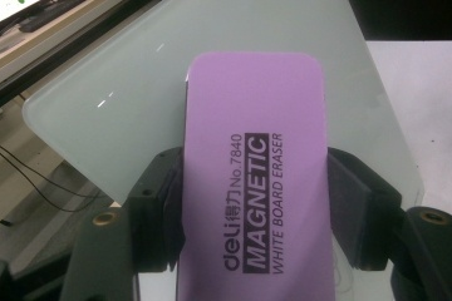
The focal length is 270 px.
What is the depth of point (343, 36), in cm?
20.9
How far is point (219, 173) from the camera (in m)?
0.08
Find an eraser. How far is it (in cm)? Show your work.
Location: (255, 105)
Edge pixels: (183, 176), (325, 176)
Span in pixels = 325 - 183 = 142 px
Actual span ~ 4.3 cm
Distance = focal length * actual span / span in pixels = 270 * 4.3 / 142 = 8.2 cm
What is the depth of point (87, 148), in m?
0.10
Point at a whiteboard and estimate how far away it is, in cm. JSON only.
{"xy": [150, 82], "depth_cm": 11.5}
